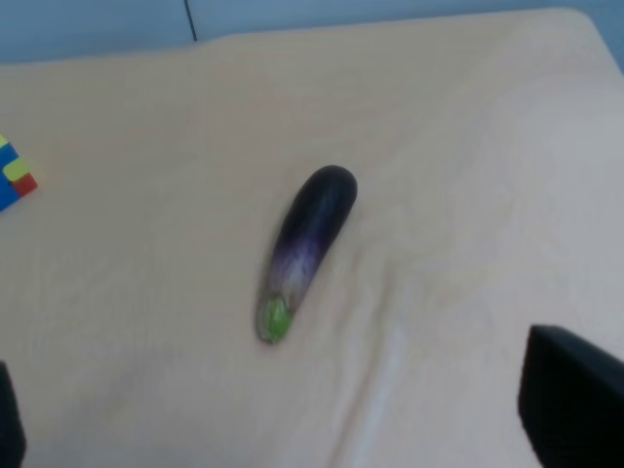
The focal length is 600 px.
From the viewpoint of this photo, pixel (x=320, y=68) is 61.0 cm away.
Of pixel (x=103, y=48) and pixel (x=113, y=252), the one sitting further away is pixel (x=103, y=48).
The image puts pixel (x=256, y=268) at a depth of 46.5 cm.
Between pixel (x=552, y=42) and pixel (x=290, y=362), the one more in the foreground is pixel (x=290, y=362).
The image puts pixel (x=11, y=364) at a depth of 42.9 cm.
